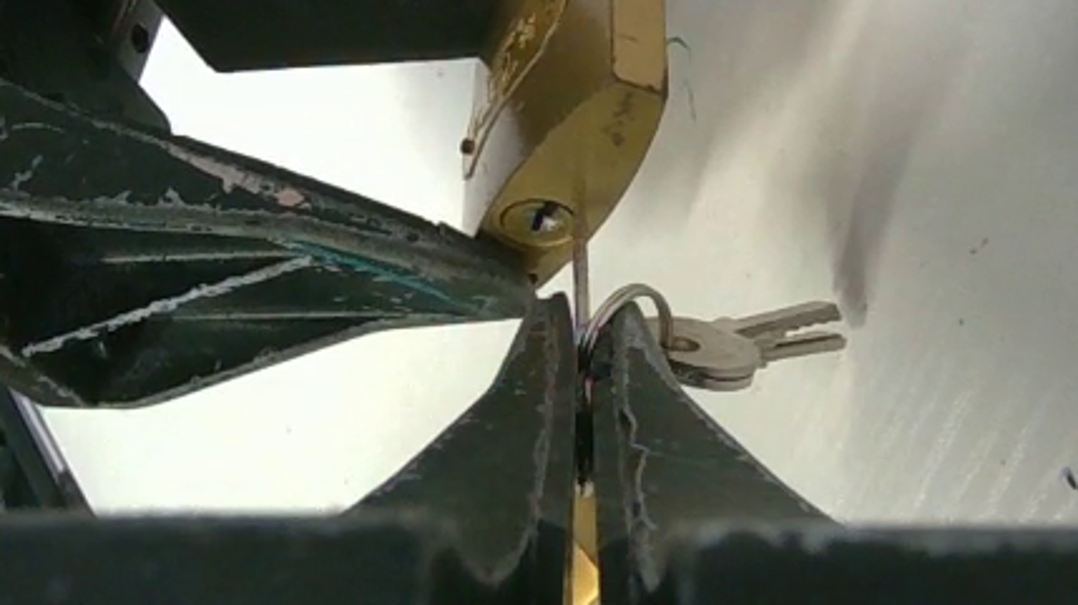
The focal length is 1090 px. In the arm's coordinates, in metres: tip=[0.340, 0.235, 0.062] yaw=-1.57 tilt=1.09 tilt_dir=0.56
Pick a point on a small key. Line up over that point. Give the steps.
Small key: at (719, 350)
Going straight down, the gripper lands at: (809, 287)
Offset right in the picture ≈ 0.011 m (measured parallel to the ground, though from here the point appears left of the landing spot)
Offset up in the picture ≈ -0.005 m
Picture right, in the arm's axes = (cos(yaw), sin(yaw)) = (cos(-1.57), sin(-1.57)) = (0.001, -1.000)
Picture up, in the arm's axes = (-sin(yaw), cos(yaw)) = (1.000, 0.001)
Move = offset right · picture right + offset up · picture up = 0.011 · (0.001, -1.000) + (-0.005) · (1.000, 0.001) = (-0.005, -0.011) m
New position = tip + move = (0.340, 0.235) + (-0.005, -0.011) = (0.335, 0.224) m
Length of the move = √((-0.005)² + (-0.011)²) = 0.012 m
Already lined up (within 0.02 m)? 0.012 < 0.02, so yes
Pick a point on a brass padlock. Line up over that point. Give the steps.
Brass padlock: at (571, 81)
Going straight down, the gripper lands at: (809, 287)
Offset right in the picture ≈ -0.005 m
Offset up in the picture ≈ 0.033 m
Picture right, in the arm's axes = (cos(yaw), sin(yaw)) = (cos(-1.57), sin(-1.57)) = (0.001, -1.000)
Picture up, in the arm's axes = (-sin(yaw), cos(yaw)) = (1.000, 0.001)
Move = offset right · picture right + offset up · picture up = -0.005 · (0.001, -1.000) + 0.033 · (1.000, 0.001) = (0.033, 0.005) m
New position = tip + move = (0.340, 0.235) + (0.033, 0.005) = (0.373, 0.240) m
Length of the move = √(0.033² + 0.005²) = 0.033 m
Already lined up (within 0.02 m)? 0.033 ≥ 0.02, so no
